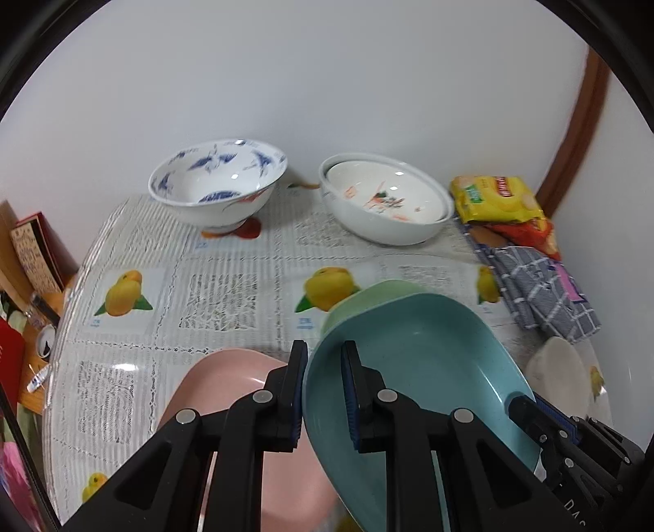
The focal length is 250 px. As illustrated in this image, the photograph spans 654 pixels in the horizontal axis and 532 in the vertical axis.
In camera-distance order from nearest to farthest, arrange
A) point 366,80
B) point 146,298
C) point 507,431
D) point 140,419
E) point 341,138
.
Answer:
point 507,431 → point 140,419 → point 146,298 → point 366,80 → point 341,138

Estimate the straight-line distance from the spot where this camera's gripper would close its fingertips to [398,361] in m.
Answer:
0.050

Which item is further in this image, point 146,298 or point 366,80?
point 366,80

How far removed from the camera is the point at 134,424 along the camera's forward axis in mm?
153

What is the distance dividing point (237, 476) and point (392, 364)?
0.382 ft

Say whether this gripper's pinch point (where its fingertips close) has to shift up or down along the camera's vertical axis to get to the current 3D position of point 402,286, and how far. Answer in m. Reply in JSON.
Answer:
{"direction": "up", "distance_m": 0.033}

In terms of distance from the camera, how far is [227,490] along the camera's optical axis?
0.132ft

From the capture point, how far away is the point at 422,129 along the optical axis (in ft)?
1.187

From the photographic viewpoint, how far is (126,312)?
0.219 m

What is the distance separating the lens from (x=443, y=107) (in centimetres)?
32.6

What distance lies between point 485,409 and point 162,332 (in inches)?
11.23

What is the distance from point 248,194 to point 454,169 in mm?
422

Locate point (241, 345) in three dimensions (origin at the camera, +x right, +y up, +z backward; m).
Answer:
(-0.076, -0.057, -0.222)

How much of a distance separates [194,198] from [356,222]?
0.239m

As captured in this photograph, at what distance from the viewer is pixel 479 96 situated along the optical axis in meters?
0.300

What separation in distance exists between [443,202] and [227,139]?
0.347m

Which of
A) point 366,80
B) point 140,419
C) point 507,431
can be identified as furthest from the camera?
point 366,80

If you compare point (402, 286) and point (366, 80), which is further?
point (366, 80)

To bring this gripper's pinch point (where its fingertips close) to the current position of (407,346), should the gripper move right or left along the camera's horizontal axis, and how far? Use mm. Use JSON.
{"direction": "right", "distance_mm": 53}

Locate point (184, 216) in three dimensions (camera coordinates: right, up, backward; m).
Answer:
(-0.153, 0.076, -0.241)

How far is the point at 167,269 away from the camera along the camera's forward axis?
0.858 feet

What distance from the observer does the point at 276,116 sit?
1.052 feet

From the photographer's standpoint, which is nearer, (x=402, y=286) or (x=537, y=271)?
(x=402, y=286)

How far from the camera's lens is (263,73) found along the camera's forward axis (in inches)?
10.27

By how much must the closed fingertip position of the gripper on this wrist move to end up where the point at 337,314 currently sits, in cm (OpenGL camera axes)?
(1.3, 0.8, -9.8)

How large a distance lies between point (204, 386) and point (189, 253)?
0.574ft

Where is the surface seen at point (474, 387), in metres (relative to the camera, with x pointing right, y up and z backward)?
(0.103, -0.070, -0.138)
